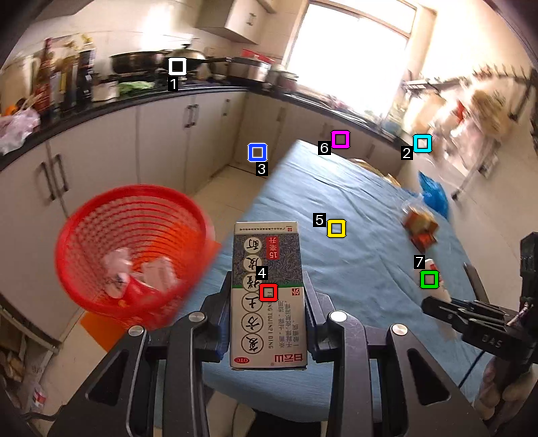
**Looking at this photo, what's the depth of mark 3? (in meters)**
1.760

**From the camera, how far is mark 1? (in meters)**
0.882

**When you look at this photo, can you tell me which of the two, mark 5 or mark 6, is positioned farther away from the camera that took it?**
mark 6

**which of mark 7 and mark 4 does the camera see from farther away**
mark 7

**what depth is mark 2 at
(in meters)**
1.155

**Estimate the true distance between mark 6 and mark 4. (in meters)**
1.668

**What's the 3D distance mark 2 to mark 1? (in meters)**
1.765

